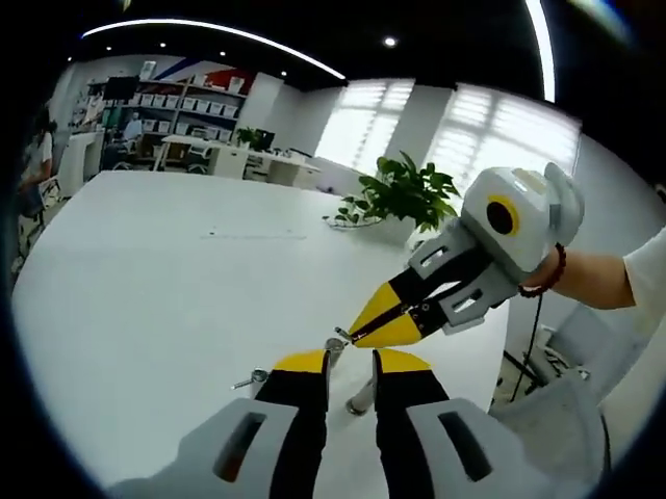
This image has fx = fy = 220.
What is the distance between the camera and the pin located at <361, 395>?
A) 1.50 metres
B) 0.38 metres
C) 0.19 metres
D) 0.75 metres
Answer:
C
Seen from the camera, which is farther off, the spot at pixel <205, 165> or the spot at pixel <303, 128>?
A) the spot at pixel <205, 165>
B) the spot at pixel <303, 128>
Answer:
B
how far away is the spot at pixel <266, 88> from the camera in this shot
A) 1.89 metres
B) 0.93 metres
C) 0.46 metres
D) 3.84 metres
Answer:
D
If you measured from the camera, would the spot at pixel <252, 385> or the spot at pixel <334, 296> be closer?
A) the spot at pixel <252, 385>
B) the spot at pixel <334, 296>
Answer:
A
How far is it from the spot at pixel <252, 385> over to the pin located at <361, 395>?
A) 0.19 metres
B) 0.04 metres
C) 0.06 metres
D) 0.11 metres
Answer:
D
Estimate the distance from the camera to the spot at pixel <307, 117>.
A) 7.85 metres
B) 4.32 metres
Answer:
B
